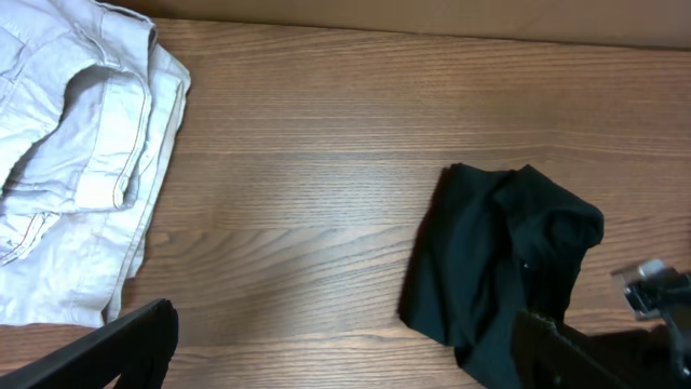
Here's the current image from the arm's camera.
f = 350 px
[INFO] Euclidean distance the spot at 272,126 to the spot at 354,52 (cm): 15
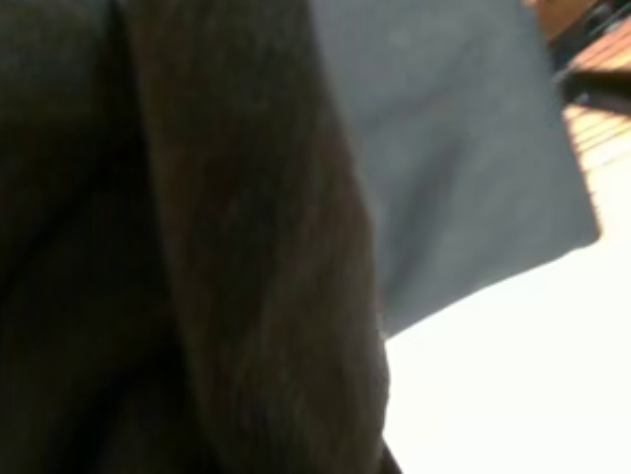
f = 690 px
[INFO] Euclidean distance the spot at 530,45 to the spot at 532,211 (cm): 6
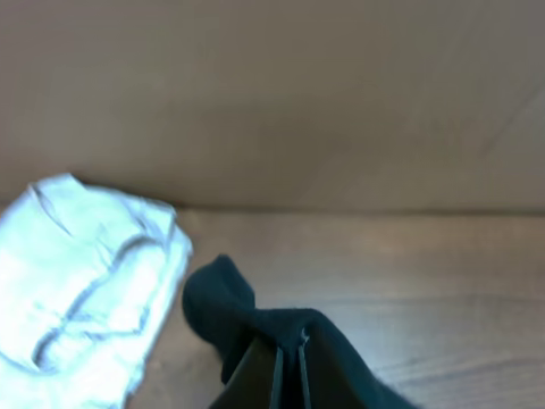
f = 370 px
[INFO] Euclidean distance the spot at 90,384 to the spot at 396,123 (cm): 49
